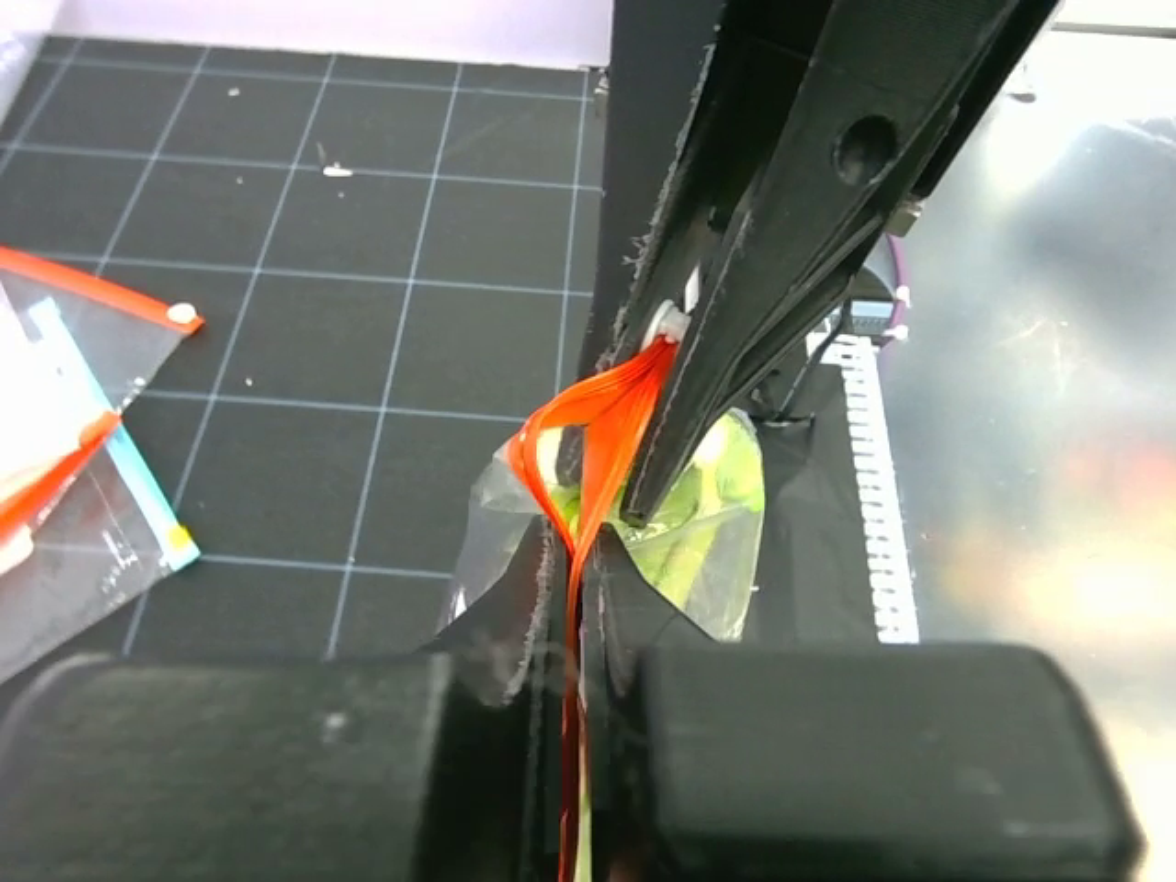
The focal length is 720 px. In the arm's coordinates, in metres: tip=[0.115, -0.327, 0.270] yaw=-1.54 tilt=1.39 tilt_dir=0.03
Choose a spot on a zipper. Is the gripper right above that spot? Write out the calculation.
Zipper: at (592, 421)
Where the gripper would land: (573, 533)
Gap right in the image ≈ 0.003 m
Gap up in the image ≈ 0.013 m
Image right, in the arm's axes = (cos(yaw), sin(yaw)) = (cos(-1.54), sin(-1.54)) = (0.031, -1.000)
Image up, in the arm's axes = (-sin(yaw), cos(yaw)) = (1.000, 0.031)
Move = gap right * image right + gap up * image up = 0.003 * (0.031, -1.000) + 0.013 * (1.000, 0.031) = (0.013, -0.003) m
Goal = tip + move = (0.115, -0.327) + (0.013, -0.003) = (0.128, -0.330) m
Distance to move = sqrt(0.013^2 + (-0.003)^2) = 0.013 m
Lined up (within 0.02 m)? 0.013 < 0.02, so yes
